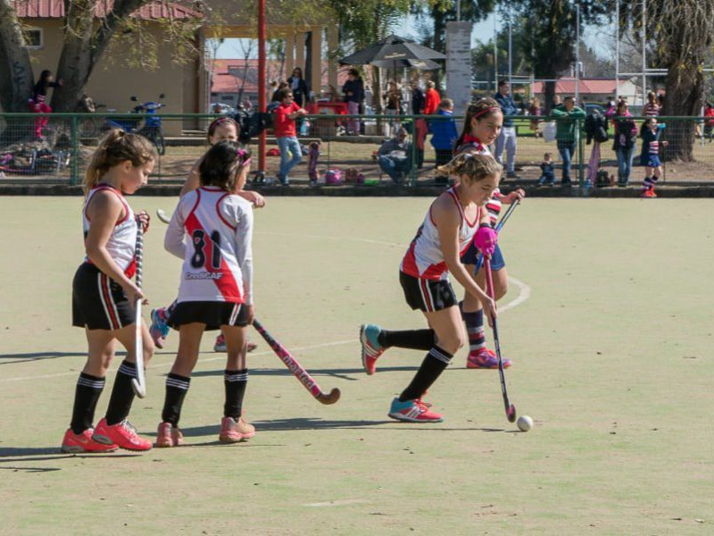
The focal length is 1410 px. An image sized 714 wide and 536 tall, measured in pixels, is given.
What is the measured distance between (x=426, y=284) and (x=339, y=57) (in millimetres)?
33799

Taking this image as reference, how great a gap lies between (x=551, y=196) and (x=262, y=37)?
629 cm

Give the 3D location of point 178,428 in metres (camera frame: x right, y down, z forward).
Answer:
(-0.88, 0.80, 7.00)

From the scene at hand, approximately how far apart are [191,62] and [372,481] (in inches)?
1232

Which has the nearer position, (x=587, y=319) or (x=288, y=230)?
(x=587, y=319)

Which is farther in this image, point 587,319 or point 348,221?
point 348,221

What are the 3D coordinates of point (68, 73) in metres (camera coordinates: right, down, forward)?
(-6.49, -4.36, 31.71)

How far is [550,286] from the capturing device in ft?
42.4

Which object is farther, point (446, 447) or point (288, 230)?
point (288, 230)

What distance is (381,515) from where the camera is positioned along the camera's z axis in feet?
17.5

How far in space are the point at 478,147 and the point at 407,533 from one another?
4069 mm

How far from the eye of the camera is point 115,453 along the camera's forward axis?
255 inches

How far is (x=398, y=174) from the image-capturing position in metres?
26.1

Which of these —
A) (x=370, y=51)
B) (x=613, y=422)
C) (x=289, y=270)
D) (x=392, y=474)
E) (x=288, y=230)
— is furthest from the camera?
(x=370, y=51)

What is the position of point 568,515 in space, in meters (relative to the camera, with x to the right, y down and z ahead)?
(0.80, 0.93, 5.31)

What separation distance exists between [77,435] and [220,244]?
109cm

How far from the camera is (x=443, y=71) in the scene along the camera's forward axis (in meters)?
67.8

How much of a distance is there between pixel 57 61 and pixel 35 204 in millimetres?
14840

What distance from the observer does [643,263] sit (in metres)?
14.8

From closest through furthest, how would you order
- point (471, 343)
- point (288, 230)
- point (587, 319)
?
point (471, 343) → point (587, 319) → point (288, 230)

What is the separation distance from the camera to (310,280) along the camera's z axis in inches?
527

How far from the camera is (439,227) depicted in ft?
23.8

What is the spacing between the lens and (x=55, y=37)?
123 feet
